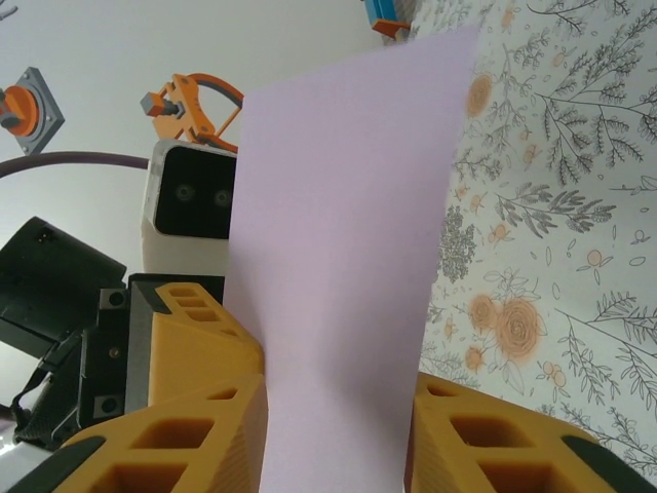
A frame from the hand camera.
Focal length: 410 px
Please give distance of the surface at (177, 429) from the surface at (121, 195).
24.1 inches

From where this photo was taken, how far away is the surface at (606, 395)?
8.6 inches

depth check: the surface at (480, 263) beyond the surface at (121, 195)? Return a boolean.
False

